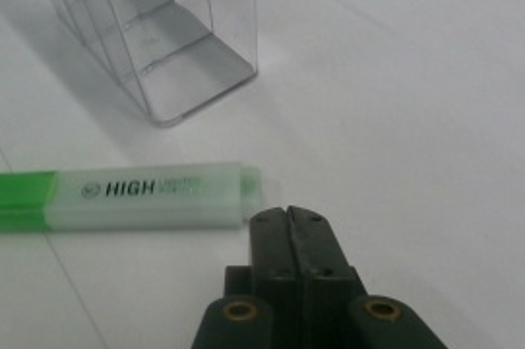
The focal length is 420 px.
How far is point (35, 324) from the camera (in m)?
0.15
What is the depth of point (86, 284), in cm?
15.5
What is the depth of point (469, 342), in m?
0.14
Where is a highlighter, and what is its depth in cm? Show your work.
Pixel: (192, 194)
Edge pixels: (103, 169), (105, 227)
Apparent span = sqrt((105 - 103)**2 + (227 - 169)**2) = 58 px
Physical span ~ 2.3 cm
Depth = focal length * physical span / apparent span = 420 * 2.3 / 58 = 16.7 cm
